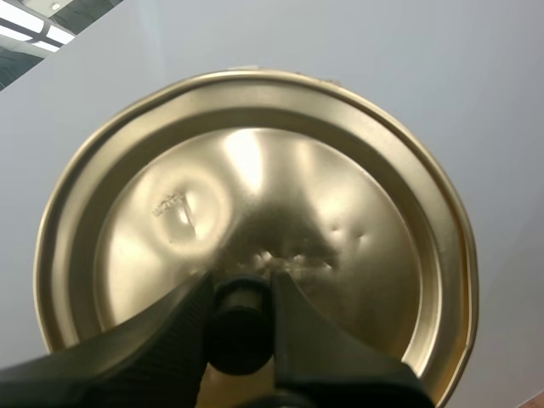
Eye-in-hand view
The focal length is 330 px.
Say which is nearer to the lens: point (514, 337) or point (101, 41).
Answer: It looks like point (101, 41) is nearer.
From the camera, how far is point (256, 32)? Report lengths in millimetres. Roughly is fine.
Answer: Estimated at 337 mm.
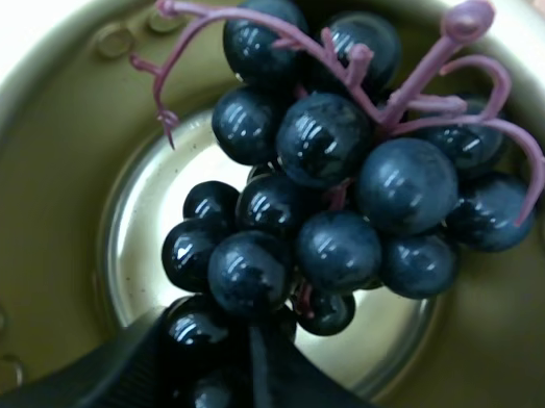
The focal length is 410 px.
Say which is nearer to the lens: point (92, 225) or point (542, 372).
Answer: It looks like point (542, 372) is nearer.
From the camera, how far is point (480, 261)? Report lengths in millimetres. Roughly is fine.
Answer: Estimated at 120 mm.
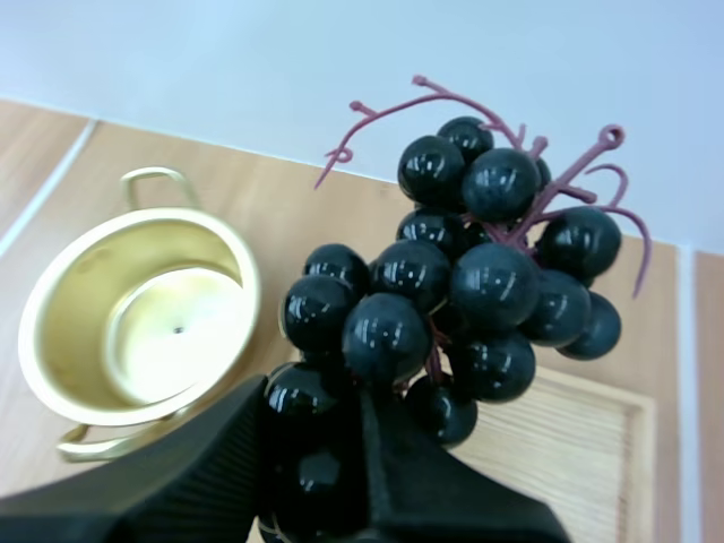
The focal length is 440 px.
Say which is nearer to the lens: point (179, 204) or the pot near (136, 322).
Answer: It looks like the pot near (136, 322) is nearer.
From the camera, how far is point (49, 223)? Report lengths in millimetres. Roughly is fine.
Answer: Estimated at 432 mm.
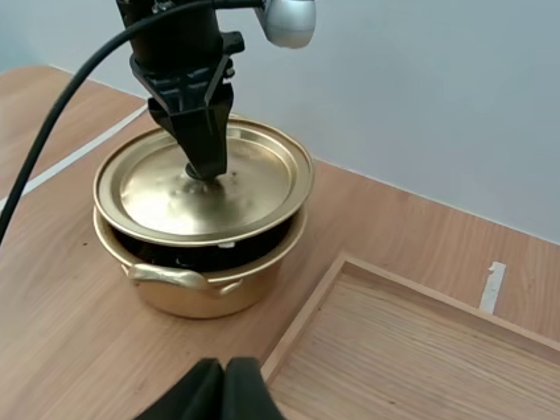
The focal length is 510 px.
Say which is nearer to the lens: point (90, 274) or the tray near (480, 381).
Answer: It looks like the tray near (480, 381) is nearer.
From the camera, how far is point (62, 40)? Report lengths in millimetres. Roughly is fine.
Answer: Estimated at 682 mm.
